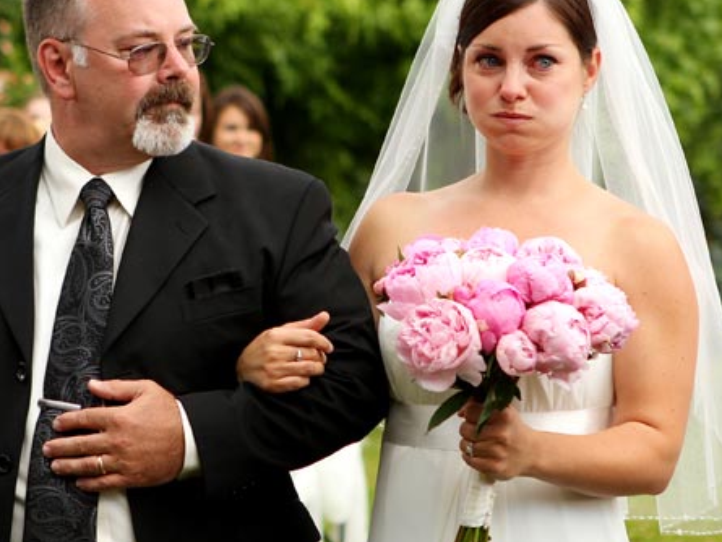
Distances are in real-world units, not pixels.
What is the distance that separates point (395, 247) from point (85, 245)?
87cm

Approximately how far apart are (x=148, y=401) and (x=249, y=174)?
64 cm

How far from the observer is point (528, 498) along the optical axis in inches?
174

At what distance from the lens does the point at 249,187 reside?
421 cm

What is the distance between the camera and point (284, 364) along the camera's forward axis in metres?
3.89

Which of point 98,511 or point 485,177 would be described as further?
point 485,177

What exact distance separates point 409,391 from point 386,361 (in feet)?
0.46

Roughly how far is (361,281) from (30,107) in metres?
6.40

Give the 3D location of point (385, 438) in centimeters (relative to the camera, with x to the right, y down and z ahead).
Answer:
(6, 41, 459)

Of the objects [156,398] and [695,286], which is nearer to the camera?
[156,398]

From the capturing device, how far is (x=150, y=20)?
161 inches

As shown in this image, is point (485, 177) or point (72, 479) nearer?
point (72, 479)

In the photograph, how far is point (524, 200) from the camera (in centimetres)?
458

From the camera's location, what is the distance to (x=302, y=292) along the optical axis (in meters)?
4.08

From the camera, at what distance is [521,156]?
14.9 feet

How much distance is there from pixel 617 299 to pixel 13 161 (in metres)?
1.45

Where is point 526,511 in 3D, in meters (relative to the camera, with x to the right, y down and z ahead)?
(0.39, 0.57, 4.42)

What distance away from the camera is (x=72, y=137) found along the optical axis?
423 centimetres

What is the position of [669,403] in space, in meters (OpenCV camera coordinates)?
(0.72, 0.31, 4.37)

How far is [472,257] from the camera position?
406 centimetres

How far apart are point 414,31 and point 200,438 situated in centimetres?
2253
